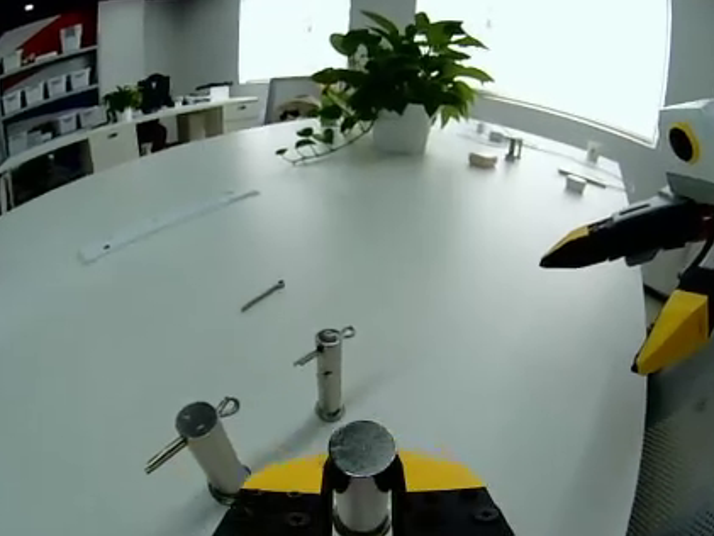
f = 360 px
**Question:** Measured from the camera, is the point at [192, 204] farther than the bare metal pin seen at [362, 479]?
[A] No [B] Yes
**Answer:** [B]

**Question:** Measured from the camera, is the point at [282, 107] farther than the point at [192, 185]?
[A] No [B] Yes
**Answer:** [B]

**Question:** Measured from the camera, is the point at [255, 163] farther than the point at [105, 102]?
[A] Yes [B] No
**Answer:** [B]

**Question:** Measured from the camera, is the point at [462, 226] farther than the point at [628, 153]?
[A] Yes [B] No
**Answer:** [B]

**Question:** What's the 3D distance the point at [192, 185] to the bare metal pin seen at [362, 479]?
[A] 64.0 centimeters [B] 110.4 centimeters
**Answer:** [A]

**Question:** Estimate the true distance between the point at [282, 107] and the point at [462, 226].
[A] 175.5 centimeters [B] 58.7 centimeters [C] 101.5 centimeters
**Answer:** [A]

